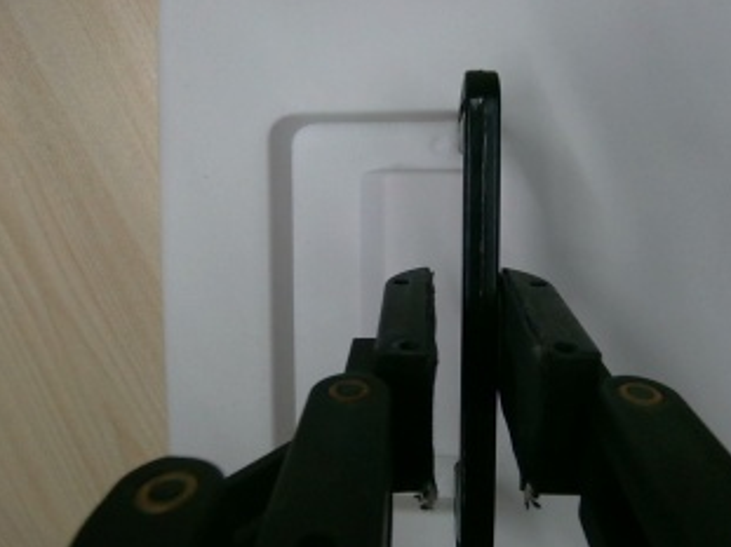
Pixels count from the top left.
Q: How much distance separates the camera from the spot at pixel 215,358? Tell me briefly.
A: Around 17.9 centimeters.
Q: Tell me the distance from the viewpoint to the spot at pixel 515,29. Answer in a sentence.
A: It's 15.4 centimeters away.
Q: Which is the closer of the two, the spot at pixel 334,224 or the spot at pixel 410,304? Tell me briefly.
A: Going with the spot at pixel 410,304.
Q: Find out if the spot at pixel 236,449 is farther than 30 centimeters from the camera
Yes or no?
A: No
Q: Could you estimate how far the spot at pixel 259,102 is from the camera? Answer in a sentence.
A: The camera is 16.9 centimeters from the spot at pixel 259,102.
